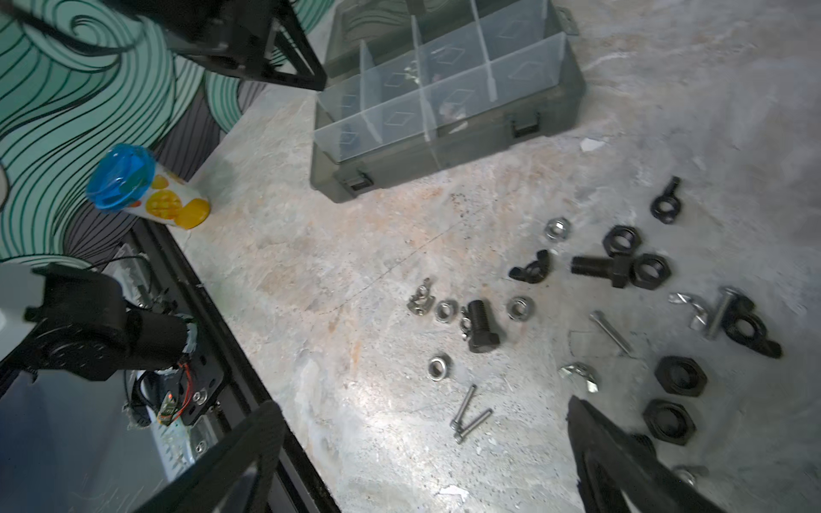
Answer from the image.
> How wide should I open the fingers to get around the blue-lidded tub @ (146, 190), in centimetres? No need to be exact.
Roughly 8 cm
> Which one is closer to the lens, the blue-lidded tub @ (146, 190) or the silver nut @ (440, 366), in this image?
The silver nut
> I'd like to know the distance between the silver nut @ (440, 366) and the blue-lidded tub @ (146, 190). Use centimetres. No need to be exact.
Roughly 45 cm
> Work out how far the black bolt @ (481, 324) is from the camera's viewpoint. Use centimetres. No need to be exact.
Roughly 25 cm
